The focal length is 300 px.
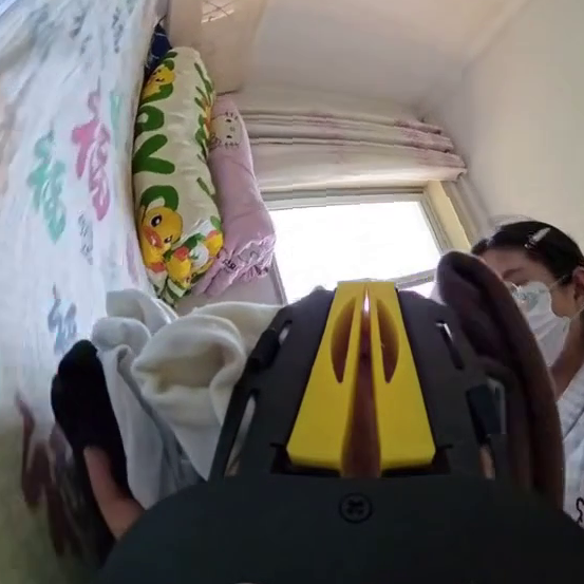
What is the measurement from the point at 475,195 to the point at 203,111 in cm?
224.9

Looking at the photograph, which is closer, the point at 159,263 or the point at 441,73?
the point at 159,263

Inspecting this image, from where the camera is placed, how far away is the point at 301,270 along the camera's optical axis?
1859 millimetres

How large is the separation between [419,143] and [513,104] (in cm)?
84.9

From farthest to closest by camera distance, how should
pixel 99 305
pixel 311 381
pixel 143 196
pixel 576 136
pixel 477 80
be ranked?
1. pixel 477 80
2. pixel 576 136
3. pixel 143 196
4. pixel 99 305
5. pixel 311 381

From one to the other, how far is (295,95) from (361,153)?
68.7cm

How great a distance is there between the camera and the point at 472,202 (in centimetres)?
215.5

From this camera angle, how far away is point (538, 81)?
1279 millimetres

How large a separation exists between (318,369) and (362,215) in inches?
85.46

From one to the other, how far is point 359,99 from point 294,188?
1.04m

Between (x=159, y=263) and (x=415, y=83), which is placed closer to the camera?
(x=159, y=263)

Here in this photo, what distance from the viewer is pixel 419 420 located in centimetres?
6.5

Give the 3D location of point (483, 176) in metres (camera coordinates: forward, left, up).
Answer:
(2.042, -1.590, 0.992)

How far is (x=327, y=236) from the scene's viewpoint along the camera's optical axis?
198.5 centimetres

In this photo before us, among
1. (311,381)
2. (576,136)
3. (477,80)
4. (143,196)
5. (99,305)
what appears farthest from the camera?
(477,80)

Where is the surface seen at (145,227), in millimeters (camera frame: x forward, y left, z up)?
(838, 445, 182)

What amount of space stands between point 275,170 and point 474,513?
5.809ft

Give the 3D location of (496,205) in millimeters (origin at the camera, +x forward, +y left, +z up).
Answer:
(1992, -1674, 725)

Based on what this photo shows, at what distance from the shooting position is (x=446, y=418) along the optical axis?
6.3cm

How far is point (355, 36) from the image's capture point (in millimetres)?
1543

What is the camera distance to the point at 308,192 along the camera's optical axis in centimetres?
197.6

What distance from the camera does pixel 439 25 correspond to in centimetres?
142.8
